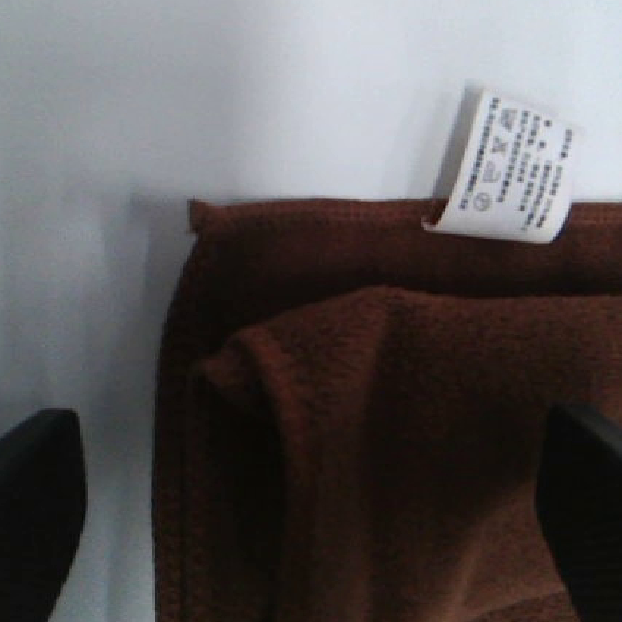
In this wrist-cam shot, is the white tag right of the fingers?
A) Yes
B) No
A
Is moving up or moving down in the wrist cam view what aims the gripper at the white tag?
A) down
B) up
B
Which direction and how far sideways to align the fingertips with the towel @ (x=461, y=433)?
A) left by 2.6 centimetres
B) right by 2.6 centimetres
B
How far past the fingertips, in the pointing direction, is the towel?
0.6 centimetres
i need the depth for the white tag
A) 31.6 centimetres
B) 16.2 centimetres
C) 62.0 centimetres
B
